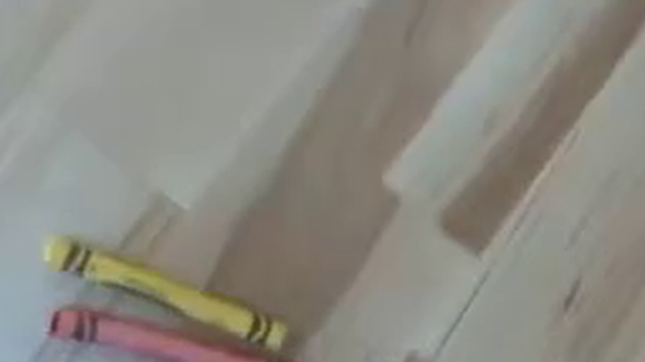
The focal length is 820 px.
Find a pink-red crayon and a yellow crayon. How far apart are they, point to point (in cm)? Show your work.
Pink-red crayon: at (84, 325), depth ≈ 25.9 cm
Yellow crayon: at (79, 259), depth ≈ 25.8 cm
Gap across the image ≈ 2.1 cm
Depth gap = 25.9 − 25.8 = 0.1 cm
Straight-line distance = √(gap across the image² + depth gap²) = √(2.1² + 0.1²) = 2.1 cm
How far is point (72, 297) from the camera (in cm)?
26.1
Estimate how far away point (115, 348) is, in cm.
26.4
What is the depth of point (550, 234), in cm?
29.7
